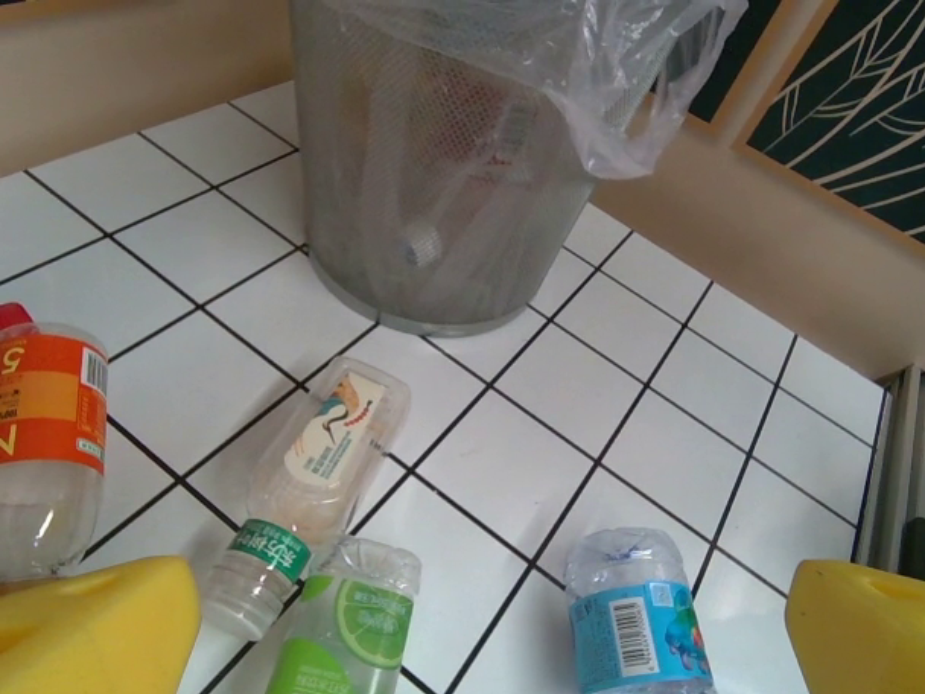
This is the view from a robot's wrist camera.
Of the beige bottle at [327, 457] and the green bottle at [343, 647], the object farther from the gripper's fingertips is the beige bottle.
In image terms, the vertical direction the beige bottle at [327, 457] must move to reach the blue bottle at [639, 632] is down.
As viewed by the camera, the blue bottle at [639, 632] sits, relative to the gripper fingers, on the right.
